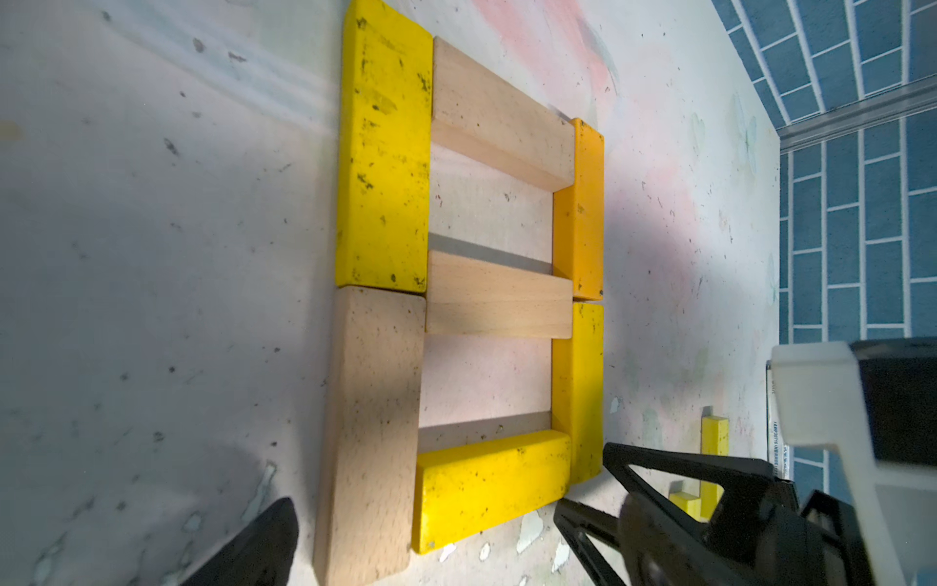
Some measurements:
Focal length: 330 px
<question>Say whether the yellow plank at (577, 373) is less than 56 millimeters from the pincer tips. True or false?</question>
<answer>false</answer>
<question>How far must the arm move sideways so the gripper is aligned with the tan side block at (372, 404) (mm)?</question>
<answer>28 millimeters left or so.</answer>
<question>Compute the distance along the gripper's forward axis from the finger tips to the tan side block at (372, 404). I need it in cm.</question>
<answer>I'd say 2.1 centimeters.</answer>
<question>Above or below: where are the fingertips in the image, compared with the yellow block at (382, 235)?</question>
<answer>The fingertips appear below the yellow block at (382, 235) in the image.</answer>
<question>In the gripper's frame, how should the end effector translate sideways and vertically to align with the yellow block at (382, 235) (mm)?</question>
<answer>Shift 25 millimeters left and 60 millimeters up.</answer>
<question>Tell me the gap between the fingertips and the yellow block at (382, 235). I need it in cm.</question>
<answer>roughly 8.0 centimeters</answer>
